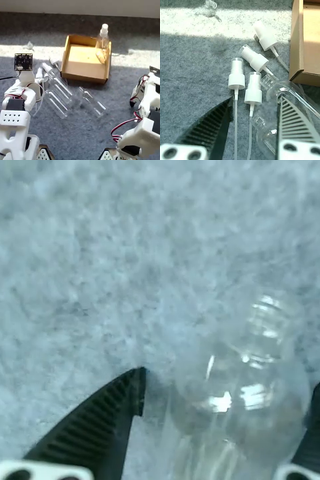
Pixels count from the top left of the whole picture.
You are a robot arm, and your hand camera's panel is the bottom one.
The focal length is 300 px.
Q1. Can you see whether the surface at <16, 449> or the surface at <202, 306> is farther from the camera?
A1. surface at <16, 449>

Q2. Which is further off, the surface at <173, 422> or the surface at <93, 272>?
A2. surface at <173, 422>

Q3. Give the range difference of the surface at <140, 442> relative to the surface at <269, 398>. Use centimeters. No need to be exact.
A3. 3

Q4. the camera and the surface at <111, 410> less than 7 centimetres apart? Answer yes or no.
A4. No.

